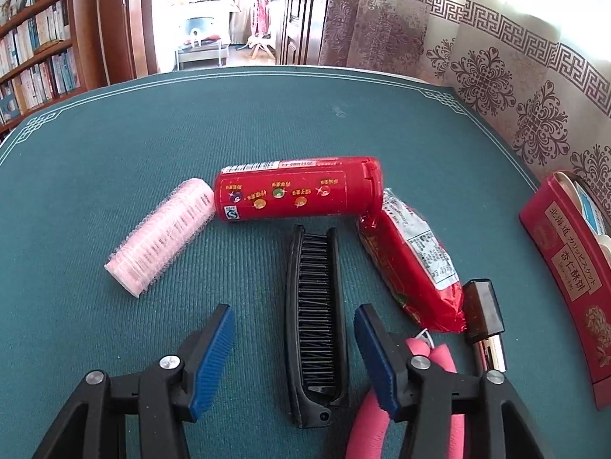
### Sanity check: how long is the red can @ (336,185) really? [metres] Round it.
close to 0.09 metres

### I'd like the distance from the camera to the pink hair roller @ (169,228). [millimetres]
123 millimetres.

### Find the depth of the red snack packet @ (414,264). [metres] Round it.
Its depth is about 0.13 metres.

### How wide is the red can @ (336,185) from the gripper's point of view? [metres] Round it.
That'd be about 0.03 metres.

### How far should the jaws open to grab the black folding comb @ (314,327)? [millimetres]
That'd be about 26 millimetres.

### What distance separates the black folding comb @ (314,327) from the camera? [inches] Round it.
Somewhere near 4 inches.

